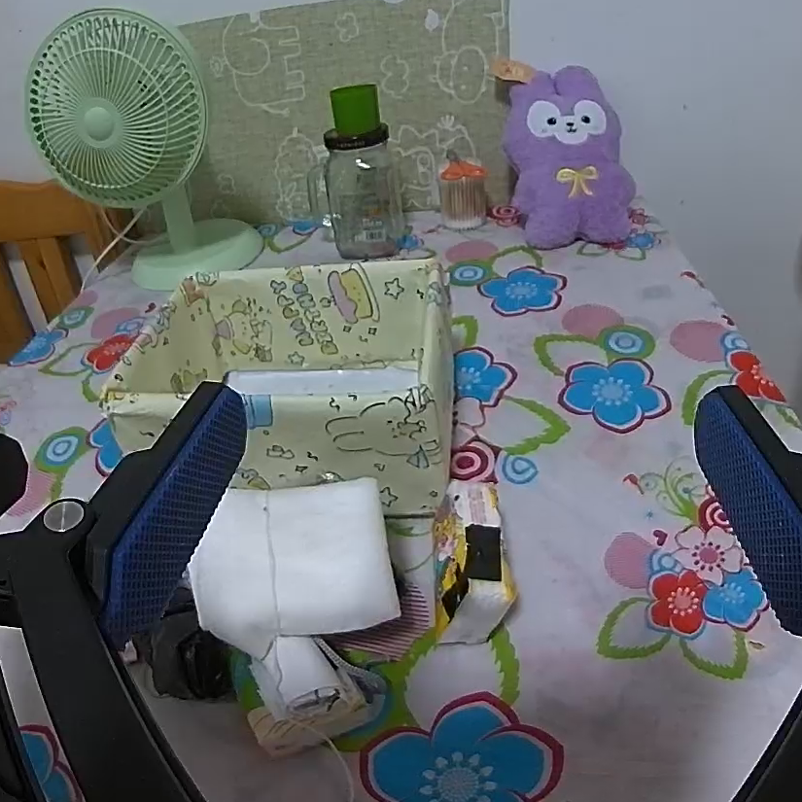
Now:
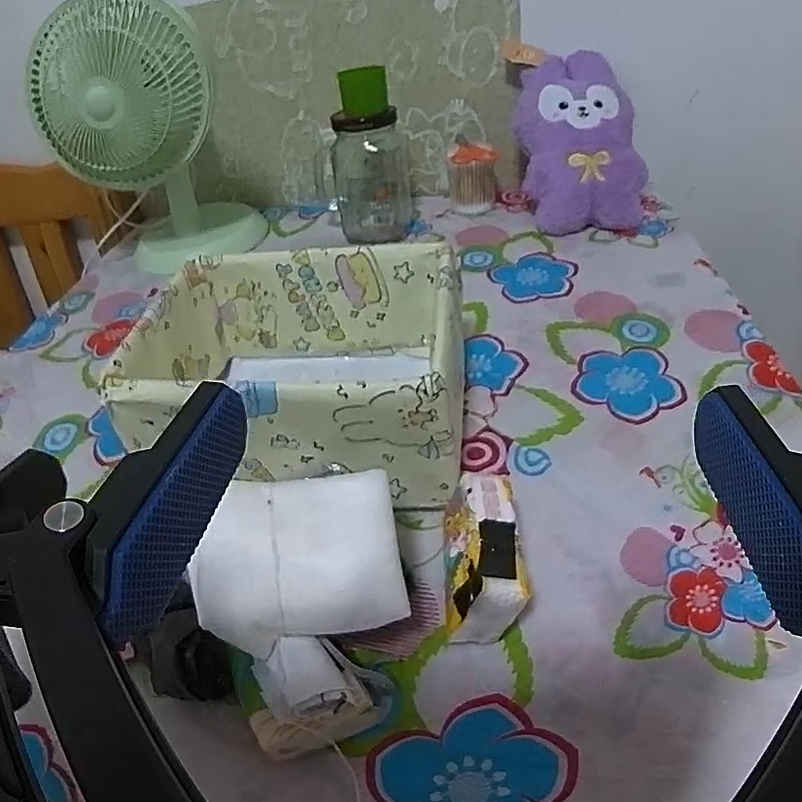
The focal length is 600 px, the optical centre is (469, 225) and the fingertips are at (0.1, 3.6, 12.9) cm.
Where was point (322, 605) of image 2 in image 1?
[316, 607]
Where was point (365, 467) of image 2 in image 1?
[356, 475]
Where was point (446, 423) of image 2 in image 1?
[435, 433]
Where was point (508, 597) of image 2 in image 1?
[493, 599]
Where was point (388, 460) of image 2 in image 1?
[379, 469]
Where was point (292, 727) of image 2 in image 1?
[287, 724]
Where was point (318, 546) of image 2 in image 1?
[312, 551]
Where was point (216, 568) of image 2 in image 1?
[214, 571]
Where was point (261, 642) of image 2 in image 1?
[258, 642]
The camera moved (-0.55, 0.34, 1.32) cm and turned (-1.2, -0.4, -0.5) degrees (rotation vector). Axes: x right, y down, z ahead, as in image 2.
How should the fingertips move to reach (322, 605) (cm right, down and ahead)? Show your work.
Match in image 1: (316, 607)
Lens distortion: too large to triangulate
Depth by eye: about 19.8 cm
Right of the camera: about -5.8 cm
Down from the camera: about 15.0 cm
From the fingertips = (right, down, depth) - fingertips = (-5.8, 15.0, 19.8) - (0.1, 3.6, 12.9) = (-5.9, 11.4, 6.9) cm
Would closing now pinch that exact spot? no
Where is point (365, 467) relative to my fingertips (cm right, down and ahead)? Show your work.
Match in image 1: (356, 475)
Lens distortion: too large to triangulate
Depth by eye: about 29.5 cm
Right of the camera: about -5.5 cm
Down from the camera: about 12.7 cm
From the fingertips = (right, down, depth) - fingertips = (-5.5, 12.7, 29.5) - (0.1, 3.6, 12.9) = (-5.6, 9.1, 16.6) cm
Would closing now pinch that exact spot? no
